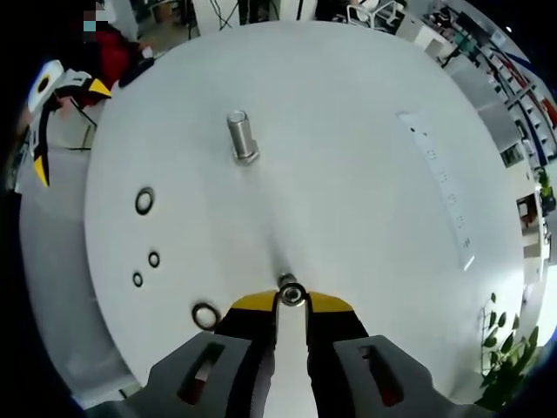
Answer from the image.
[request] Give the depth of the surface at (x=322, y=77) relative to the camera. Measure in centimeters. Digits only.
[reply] 25
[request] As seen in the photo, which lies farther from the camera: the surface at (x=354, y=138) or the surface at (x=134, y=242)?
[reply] surface at (x=354, y=138)
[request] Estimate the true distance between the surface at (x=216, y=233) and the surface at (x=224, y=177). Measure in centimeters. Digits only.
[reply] 6
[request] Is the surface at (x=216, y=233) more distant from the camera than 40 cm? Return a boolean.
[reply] false
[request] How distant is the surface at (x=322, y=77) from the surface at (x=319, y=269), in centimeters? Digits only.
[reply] 30
